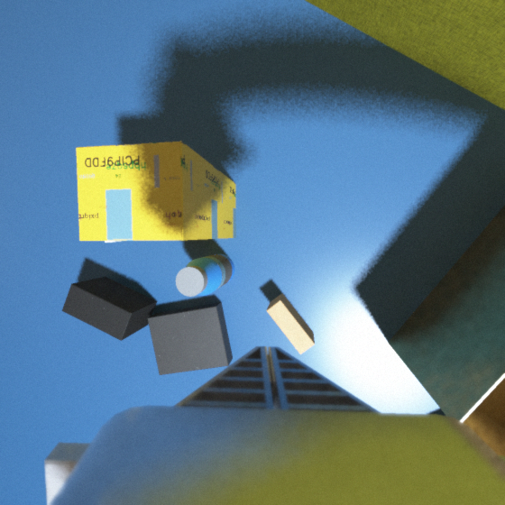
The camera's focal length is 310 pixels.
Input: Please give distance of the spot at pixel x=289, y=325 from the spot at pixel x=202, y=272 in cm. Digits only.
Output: 12.9
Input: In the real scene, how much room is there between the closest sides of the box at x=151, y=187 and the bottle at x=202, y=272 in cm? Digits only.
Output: 2.2
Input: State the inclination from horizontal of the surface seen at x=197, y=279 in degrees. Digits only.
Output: 1
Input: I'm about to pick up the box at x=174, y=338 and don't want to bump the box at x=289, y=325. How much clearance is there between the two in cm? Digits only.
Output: 6.7
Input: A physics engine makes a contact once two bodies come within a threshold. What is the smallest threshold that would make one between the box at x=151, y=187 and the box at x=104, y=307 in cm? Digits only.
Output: 9.4
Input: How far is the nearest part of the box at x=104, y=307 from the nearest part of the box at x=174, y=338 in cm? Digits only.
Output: 0.5
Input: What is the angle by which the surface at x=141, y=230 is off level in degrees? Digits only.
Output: 0
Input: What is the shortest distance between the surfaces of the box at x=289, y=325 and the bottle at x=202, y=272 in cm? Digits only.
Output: 6.1
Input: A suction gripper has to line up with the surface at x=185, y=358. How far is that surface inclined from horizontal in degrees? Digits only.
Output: 0
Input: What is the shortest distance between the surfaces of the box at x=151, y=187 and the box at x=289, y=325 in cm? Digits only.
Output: 9.7
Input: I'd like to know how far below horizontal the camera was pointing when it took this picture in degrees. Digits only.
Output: 81
